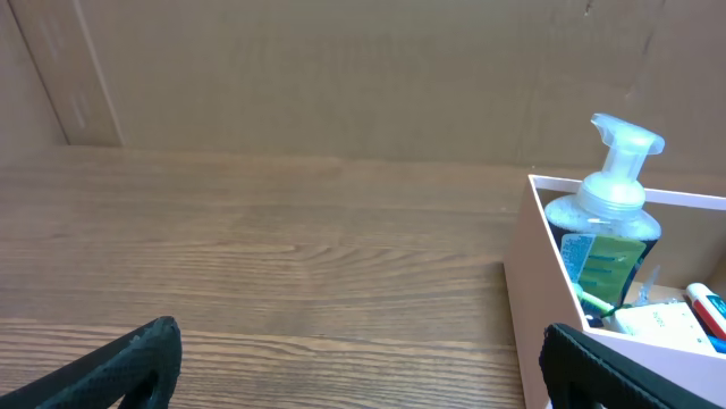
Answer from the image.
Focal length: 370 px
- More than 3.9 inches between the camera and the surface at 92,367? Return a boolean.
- false
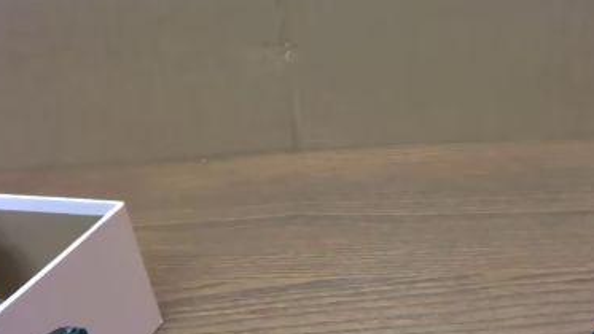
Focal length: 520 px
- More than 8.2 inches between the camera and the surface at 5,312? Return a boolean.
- true
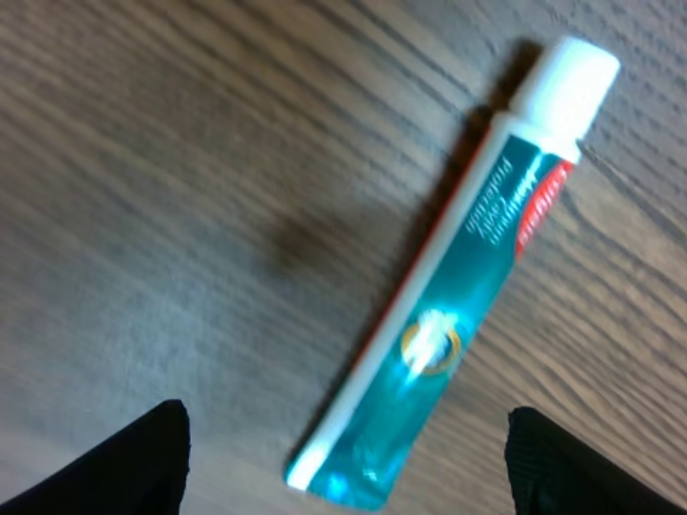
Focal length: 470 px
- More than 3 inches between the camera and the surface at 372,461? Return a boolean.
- true
